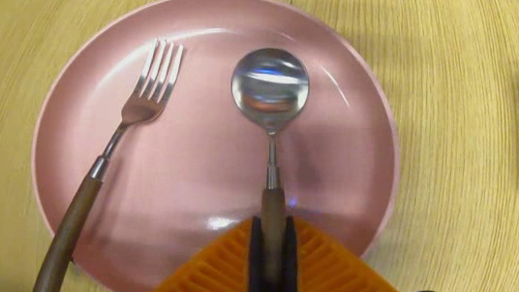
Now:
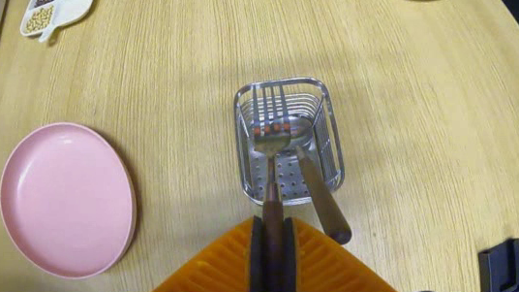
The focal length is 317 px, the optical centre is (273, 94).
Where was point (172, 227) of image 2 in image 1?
[403, 222]
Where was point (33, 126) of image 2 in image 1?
[149, 1]
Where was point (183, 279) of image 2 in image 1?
on the gripper
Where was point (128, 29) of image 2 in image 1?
out of view
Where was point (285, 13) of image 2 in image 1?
out of view
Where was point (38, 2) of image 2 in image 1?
out of view
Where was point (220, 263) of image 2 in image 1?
on the gripper
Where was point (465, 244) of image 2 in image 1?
out of view
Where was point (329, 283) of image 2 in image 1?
on the gripper
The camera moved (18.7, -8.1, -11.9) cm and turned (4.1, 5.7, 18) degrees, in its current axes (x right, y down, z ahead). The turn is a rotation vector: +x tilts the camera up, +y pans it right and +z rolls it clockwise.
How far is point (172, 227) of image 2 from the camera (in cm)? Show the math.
In image 1: (403, 222)
Lens distortion: too large to triangulate
Estimated depth ≈ 28.4 cm
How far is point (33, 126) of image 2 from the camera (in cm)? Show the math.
In image 1: (149, 1)
Lens distortion: too large to triangulate
Estimated depth ≈ 34.1 cm
